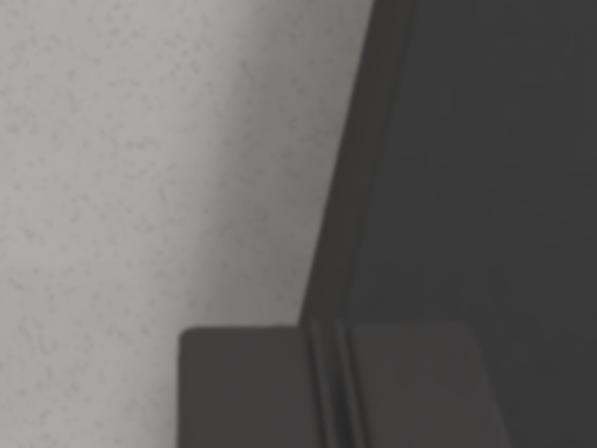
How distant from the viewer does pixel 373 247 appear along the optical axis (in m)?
0.150

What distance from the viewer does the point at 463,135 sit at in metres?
0.149

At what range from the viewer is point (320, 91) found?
172 mm

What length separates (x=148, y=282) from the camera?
17.4 cm

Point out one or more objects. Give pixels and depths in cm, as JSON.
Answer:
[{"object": "box", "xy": [583, 120], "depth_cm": 15.1}]

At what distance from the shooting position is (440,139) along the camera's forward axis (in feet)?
0.488

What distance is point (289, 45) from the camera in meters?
0.170

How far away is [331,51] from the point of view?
171 mm
